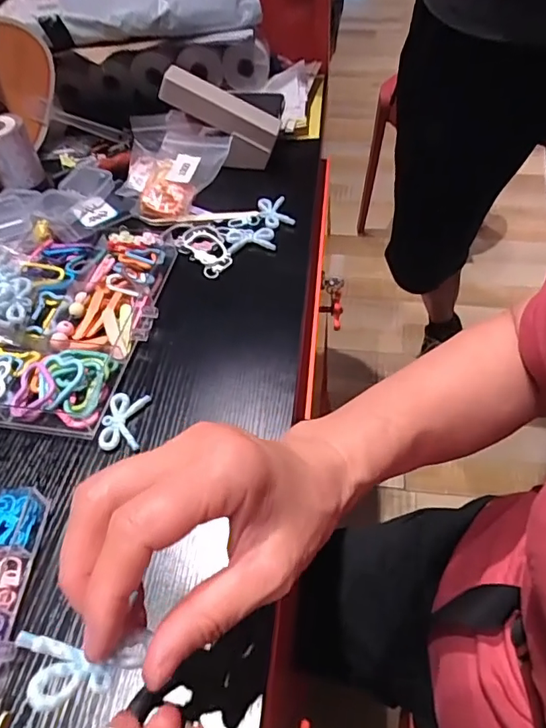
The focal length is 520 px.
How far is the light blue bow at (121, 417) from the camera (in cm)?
38.4
